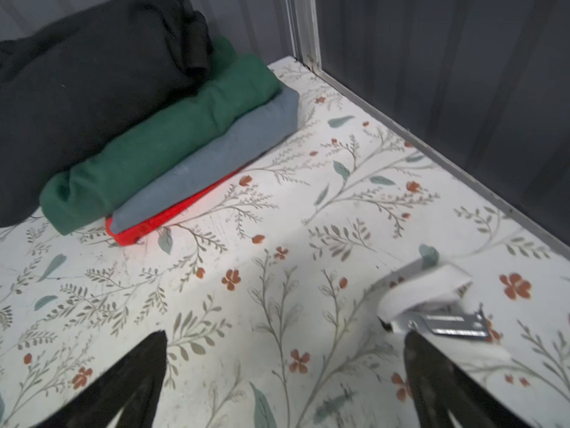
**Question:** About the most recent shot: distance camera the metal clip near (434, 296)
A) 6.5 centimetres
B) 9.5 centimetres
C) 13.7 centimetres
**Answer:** C

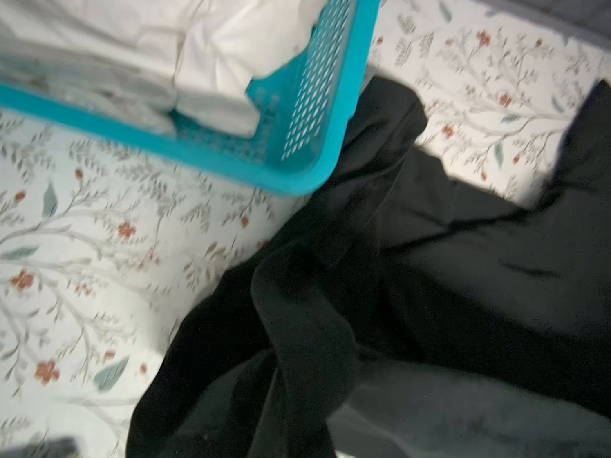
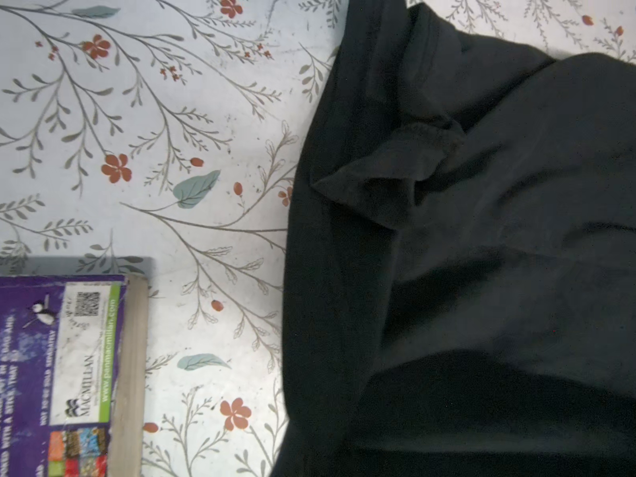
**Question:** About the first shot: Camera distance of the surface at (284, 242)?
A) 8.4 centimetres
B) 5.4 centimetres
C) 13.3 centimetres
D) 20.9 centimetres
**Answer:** D

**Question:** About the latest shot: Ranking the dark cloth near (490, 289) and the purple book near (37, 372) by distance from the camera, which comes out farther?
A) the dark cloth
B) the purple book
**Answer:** A

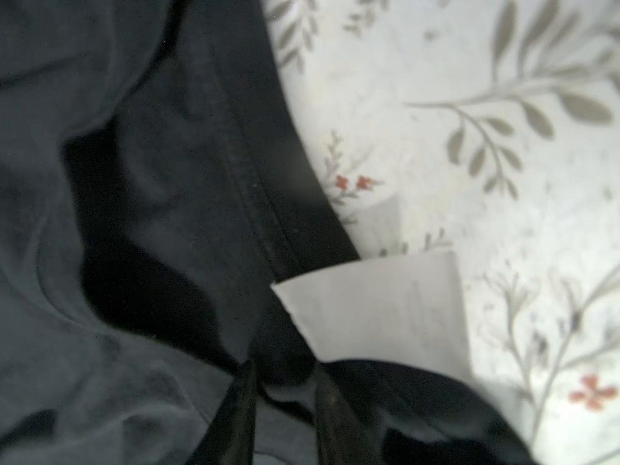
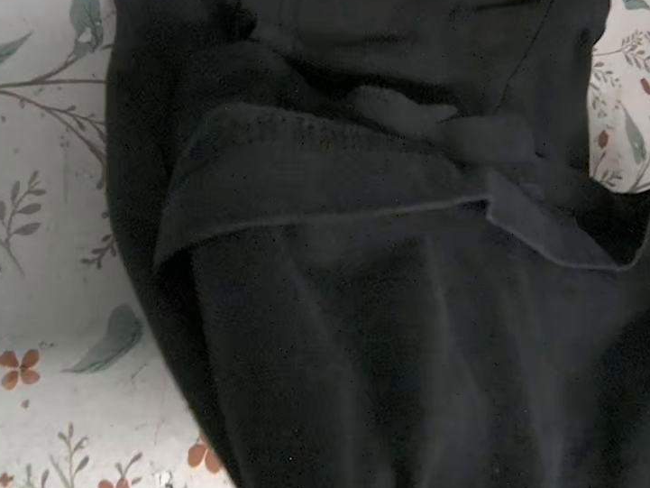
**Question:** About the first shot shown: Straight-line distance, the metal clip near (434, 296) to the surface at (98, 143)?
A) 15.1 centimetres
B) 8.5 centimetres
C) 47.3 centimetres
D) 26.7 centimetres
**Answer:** D

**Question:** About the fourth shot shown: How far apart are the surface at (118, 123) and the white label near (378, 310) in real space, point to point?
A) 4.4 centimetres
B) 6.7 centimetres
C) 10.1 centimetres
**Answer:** C

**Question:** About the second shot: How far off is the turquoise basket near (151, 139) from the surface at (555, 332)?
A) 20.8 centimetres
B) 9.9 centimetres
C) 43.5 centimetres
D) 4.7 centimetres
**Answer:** C

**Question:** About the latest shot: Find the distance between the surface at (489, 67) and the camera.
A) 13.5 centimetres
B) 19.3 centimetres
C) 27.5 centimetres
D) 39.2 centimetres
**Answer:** C

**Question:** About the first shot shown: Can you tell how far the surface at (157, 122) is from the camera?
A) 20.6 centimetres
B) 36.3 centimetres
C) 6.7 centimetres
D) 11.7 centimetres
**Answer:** A

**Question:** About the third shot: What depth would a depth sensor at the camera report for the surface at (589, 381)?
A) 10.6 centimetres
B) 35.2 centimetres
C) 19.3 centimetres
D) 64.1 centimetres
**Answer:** C

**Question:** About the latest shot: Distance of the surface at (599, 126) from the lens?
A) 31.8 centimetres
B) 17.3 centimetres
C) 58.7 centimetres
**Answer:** A

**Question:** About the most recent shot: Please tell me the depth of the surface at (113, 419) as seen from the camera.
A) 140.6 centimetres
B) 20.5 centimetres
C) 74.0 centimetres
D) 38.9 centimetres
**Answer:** B

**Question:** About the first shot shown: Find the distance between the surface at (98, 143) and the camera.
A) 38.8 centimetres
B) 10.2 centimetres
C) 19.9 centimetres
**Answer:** C

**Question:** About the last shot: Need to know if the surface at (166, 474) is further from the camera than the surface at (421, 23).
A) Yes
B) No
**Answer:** B

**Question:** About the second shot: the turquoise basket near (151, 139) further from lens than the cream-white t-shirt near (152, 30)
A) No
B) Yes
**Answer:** A

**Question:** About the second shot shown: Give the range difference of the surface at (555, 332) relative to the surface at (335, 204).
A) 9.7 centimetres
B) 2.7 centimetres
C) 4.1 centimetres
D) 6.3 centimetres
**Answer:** D

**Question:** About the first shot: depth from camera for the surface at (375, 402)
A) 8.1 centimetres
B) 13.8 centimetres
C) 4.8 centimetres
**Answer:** B

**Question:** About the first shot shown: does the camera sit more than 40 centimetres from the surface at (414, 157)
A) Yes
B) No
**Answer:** B

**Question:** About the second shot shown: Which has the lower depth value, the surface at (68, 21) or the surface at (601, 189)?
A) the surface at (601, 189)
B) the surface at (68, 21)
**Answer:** B

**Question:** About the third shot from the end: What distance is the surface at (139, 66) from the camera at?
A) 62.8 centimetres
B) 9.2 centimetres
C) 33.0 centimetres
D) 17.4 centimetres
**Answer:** D

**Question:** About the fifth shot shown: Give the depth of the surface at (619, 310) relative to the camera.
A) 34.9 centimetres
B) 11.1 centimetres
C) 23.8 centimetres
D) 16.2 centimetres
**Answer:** C

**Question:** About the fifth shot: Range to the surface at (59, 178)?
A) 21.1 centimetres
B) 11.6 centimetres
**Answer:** A

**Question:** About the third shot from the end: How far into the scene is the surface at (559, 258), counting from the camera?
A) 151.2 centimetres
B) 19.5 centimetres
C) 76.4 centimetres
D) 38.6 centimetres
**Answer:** B

